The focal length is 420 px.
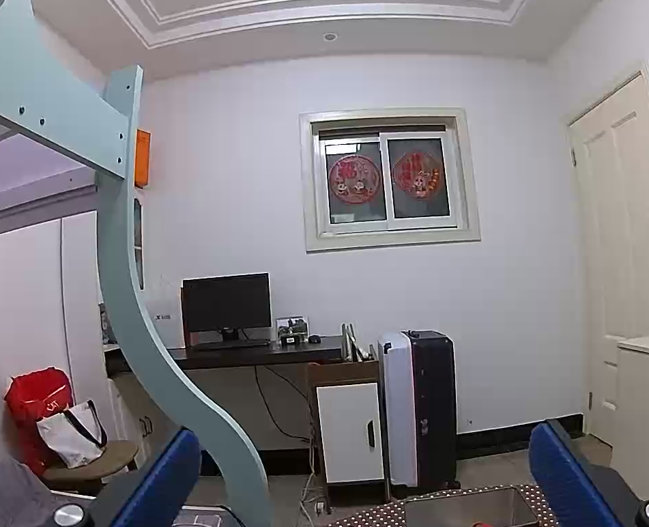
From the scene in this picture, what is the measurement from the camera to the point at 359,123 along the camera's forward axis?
8.090 ft

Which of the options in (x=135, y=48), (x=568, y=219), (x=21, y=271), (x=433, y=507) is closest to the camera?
(x=433, y=507)

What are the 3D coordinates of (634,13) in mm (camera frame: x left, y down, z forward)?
(-1444, -1295, 1378)

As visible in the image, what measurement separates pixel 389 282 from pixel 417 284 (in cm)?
15.9

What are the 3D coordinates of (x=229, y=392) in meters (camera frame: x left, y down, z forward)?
(0.558, 0.731, 2.324)

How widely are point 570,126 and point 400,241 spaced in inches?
53.18

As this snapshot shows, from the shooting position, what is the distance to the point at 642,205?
1.616m

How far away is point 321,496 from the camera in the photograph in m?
1.837

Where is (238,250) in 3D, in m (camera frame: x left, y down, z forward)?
(0.488, -0.077, 2.376)

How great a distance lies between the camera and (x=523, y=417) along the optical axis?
223.1cm

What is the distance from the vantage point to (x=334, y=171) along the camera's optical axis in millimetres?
2492

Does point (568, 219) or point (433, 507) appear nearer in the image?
point (433, 507)

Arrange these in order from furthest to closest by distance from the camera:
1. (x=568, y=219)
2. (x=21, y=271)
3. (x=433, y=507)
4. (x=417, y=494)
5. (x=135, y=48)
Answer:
(x=568, y=219) → (x=135, y=48) → (x=417, y=494) → (x=21, y=271) → (x=433, y=507)

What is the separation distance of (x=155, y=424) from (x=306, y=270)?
127.5cm

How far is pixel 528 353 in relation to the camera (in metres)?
2.260

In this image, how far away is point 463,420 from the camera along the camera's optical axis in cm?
224.8

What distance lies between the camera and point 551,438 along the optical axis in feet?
0.312

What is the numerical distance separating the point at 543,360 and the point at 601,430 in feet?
1.908

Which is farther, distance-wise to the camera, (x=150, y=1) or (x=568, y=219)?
(x=568, y=219)

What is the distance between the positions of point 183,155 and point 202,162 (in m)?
0.138

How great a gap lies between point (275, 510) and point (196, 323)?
1070 mm

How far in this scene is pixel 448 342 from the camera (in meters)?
1.792

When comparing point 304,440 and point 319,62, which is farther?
point 319,62
